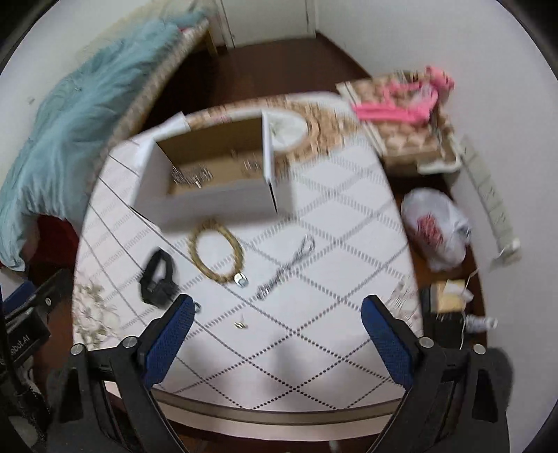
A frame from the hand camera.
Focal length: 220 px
Depth to the point at <370, 404>, please. Measure in m.
Answer:
It's about 0.17 metres away.
Quick one: depth of the white-clothed table at <331, 216> (m)? Don't guess: give "can't see it" if it isn't shown.
Answer:
I'd say 0.26 metres.
I'm wondering how far the open white box at <209, 181> is from the point at <276, 116>. Measure in m. Don't guess: give "can't see it" if it isn't shown.
Answer:
About 0.17 metres apart.
Does the point at <303, 78> appear closer to the camera than the point at <295, 100> in this picture? Answer yes or no.
Answer:
no
closer to camera: the point at <348, 351> or the white plastic bag at <436, 227>? Don't guess: give "can't see it" if it isn't shown.
Answer:
Should be the point at <348, 351>.
